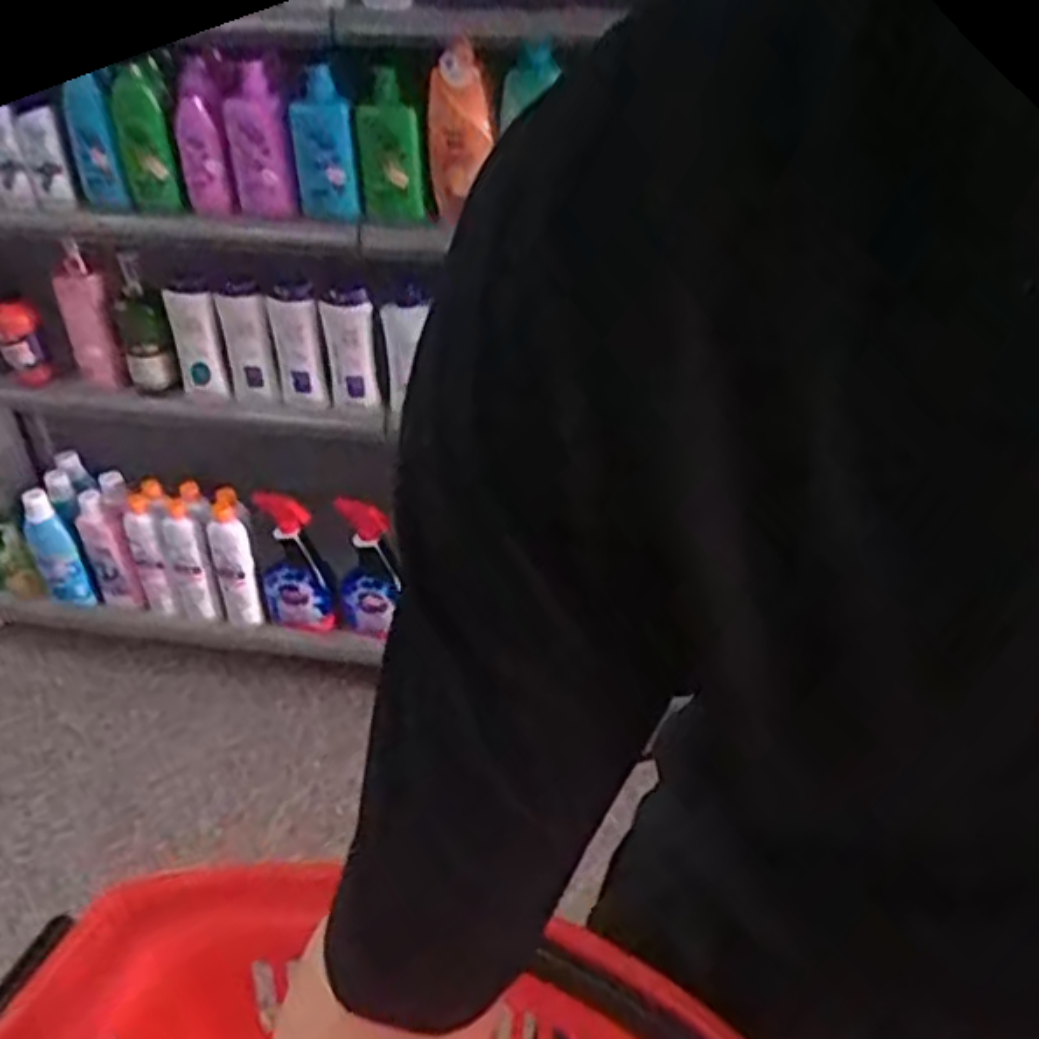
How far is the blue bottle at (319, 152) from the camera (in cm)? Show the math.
Opposite edges: (313, 64), (331, 221)
True span ~ 25.1 cm
Apparent span = sqrt((331 - 313)**2 + (221 - 64)**2) = 158 px
Focal length ~ 1030 px
Depth = focal length * true span / apparent span = 1030 * 25.1 / 158 = 163.6 cm
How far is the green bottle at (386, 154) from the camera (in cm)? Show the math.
Opposite edges: (381, 64), (398, 225)
True span ~ 25.5 cm
Apparent span = sqrt((398 - 381)**2 + (225 - 64)**2) = 162 px
Depth = focal length * true span / apparent span = 1030 * 25.5 / 162 = 162.1 cm
